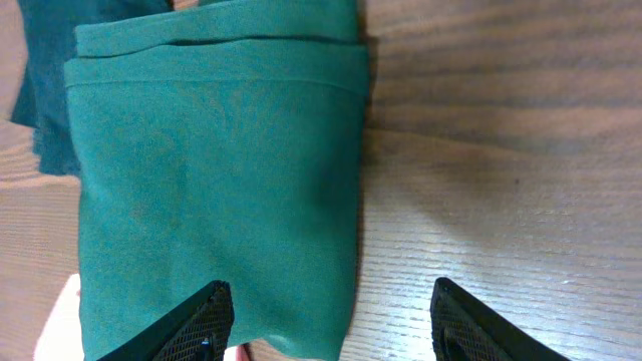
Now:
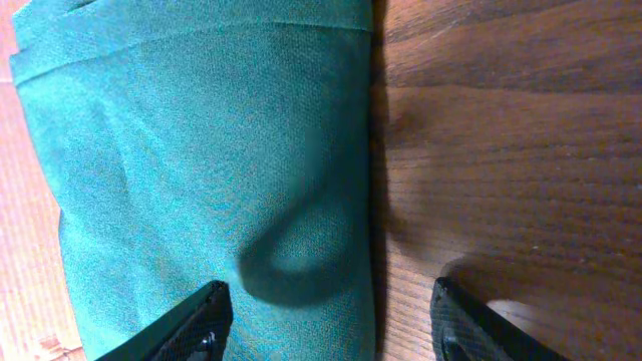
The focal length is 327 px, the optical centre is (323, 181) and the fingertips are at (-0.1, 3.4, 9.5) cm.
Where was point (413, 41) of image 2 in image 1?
[389, 107]
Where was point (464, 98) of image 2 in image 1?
[416, 141]
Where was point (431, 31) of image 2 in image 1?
[399, 103]
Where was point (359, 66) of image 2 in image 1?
[360, 118]
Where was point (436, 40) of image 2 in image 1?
[402, 109]
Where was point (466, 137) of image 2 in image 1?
[418, 160]
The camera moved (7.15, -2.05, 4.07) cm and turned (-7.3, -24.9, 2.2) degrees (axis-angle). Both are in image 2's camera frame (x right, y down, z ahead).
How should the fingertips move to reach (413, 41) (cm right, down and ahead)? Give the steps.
Same point in image 1: (389, 107)
Lens distortion: small
Corrected for the turn = (389, 107) rotated by (7.3, 24.9, -2.2) degrees = (566, 33)
Parallax in x = 566 − 413 = 153 px
Pixels from centre = 566 − 323 = 243 px
Depth = (focal length × move right − pixels from centre × move ahead) ÷ parallax = (327 × 7.15 − 243 × 4.07) ÷ 153 = (2338.05 − 989.01) ÷ 153 = 1349.04 ÷ 153 = 8.8 cm
Right of the camera = (x − centre x) × depth ÷ focal length = (413 − 323) × 8.8 ÷ 327 = 2.4 cm
Down from the camera = (y − centre y) × depth ÷ focal length = (41 − 181) × 8.8 ÷ 327 = -3.8 cm
Offset = (right, down, depth) − fingertips = (2.4, -3.8, 8.8) − (-0.1, 3.4, 9.5) = (2.5, -7.2, -0.7) cm
Between the fingers? no
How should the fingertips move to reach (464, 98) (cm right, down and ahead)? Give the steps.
Same point in image 1: (416, 141)
Lens distortion: small
Corrected for the turn = (416, 141) rotated by (7.3, 24.9, -2.2) degrees = (608, 72)
Parallax in x = 608 − 464 = 144 px
Pixels from centre = 608 − 323 = 285 px
Depth = (focal length × move right − pixels from centre × move ahead) ÷ parallax = (327 × 7.15 − 285 × 4.07) ÷ 144 = (2338.05 − 1159.95) ÷ 144 = 1178.1 ÷ 144 = 8.2 cm
Right of the camera = (x − centre x) × depth ÷ focal length = (464 − 323) × 8.2 ÷ 327 = 3.5 cm
Down from the camera = (y − centre y) × depth ÷ focal length = (98 − 181) × 8.2 ÷ 327 = -2.1 cm
Offset = (right, down, depth) − fingertips = (3.5, -2.1, 8.2) − (-0.1, 3.4, 9.5) = (3.6, -5.5, -1.3) cm
Between the fingers? no
